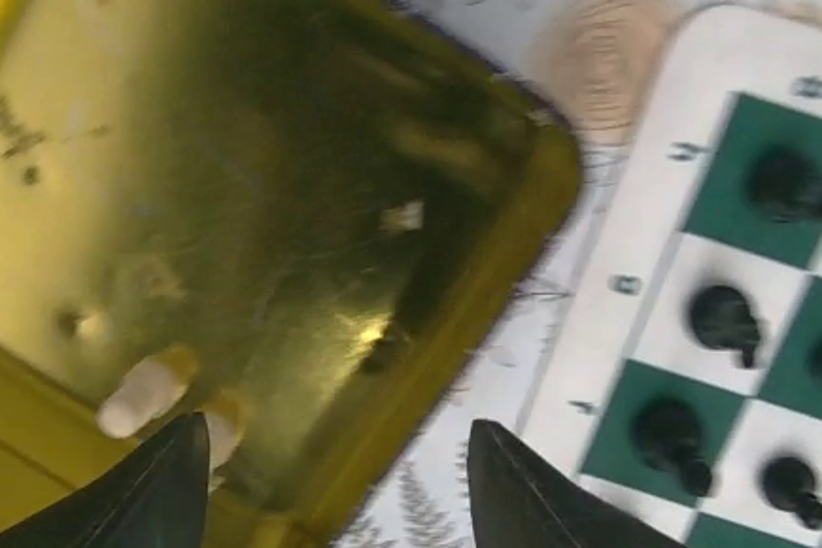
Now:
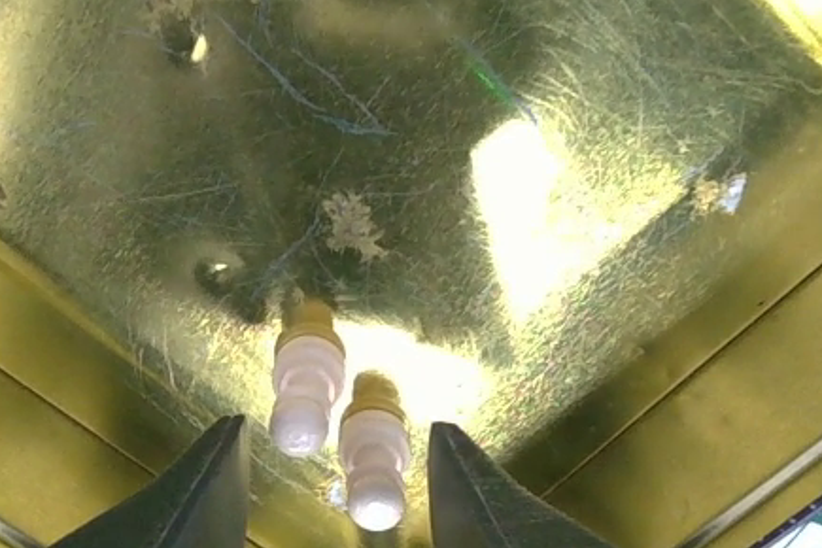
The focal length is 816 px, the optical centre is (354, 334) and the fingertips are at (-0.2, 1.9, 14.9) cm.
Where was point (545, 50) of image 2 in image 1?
[256, 140]
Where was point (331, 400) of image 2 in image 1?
[159, 403]
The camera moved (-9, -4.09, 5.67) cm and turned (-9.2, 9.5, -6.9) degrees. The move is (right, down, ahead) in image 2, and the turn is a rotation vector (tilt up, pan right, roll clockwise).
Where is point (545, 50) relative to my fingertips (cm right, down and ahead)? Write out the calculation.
In image 1: (256, 140)
Lens distortion: small
Corrected for the turn = (256, 140) rotated by (9.2, -9.5, 6.9) degrees = (140, -35)
Disparity in x = 140 - 545 = -405 px
Pixels from centre = 140 - 354 = -214 px
Depth = (focal length × move right - pixels from centre × move ahead) / disparity = (816 × (-9) - (-214) × 5.67) / (-405) = (-7344 - (-1213.38)) / (-405) = -6130.62 / (-405) = 15.1 cm
Right of the camera = (x - centre x) × depth / focal length = (545 - 354) × 15.1 / 816 = 3.5 cm
Down from the camera = (y - centre y) × depth / focal length = (50 - 334) × 15.1 / 816 = -5.3 cm
Offset = (right, down, depth) - fingertips = (3.5, -5.3, 15.1) - (-0.2, 1.9, 14.9) = (3.7, -7.2, 0.2) cm
Between the fingers? no
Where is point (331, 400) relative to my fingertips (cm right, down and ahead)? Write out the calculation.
In image 1: (159, 403)
Lens distortion: small
Corrected for the turn = (159, 403) rotated by (9.2, -9.5, 6.9) degrees = (9, 238)
Disparity in x = 9 - 331 = -322 px
Pixels from centre = 9 - 354 = -345 px
Depth = (focal length × move right - pixels from centre × move ahead) / disparity = (816 × (-9) - (-345) × 5.67) / (-322) = (-7344 - (-1956.15)) / (-322) = -5387.85 / (-322) = 16.7 cm
Right of the camera = (x - centre x) × depth / focal length = (331 - 354) × 16.7 / 816 = -0.5 cm
Down from the camera = (y - centre y) × depth / focal length = (400 - 334) × 16.7 / 816 = 1.4 cm
Offset = (right, down, depth) - fingertips = (-0.5, 1.4, 16.7) - (-0.2, 1.9, 14.9) = (-0.3, -0.5, 1.8) cm
Between the fingers? no
